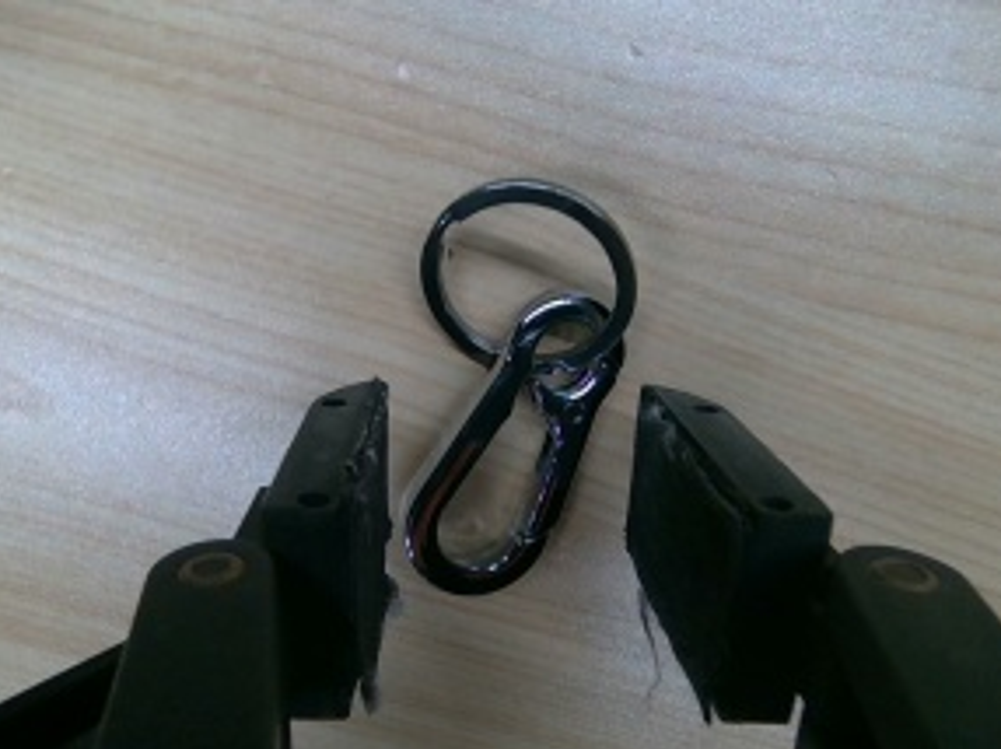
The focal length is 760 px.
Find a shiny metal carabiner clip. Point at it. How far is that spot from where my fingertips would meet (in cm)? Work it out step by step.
Where the fingertips would meet: pixel (509, 478), depth ≈ 11.2 cm
Shiny metal carabiner clip: pixel (568, 390), depth ≈ 9.6 cm
Ahead = object depth − fingertip depth = 9.6 − 11.2 = -1.6 cm
Right of the fingertips ≈ 0.6 cm
Down from the fingertips ≈ -1.2 cm
Total distance = √(ahead² + right² + down²) = √((-1.6)² + 0.6² + (-1.2)²) = 2.1 cm
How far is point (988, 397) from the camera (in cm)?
11.5
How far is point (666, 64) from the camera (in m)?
0.106
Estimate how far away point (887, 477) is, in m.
0.118
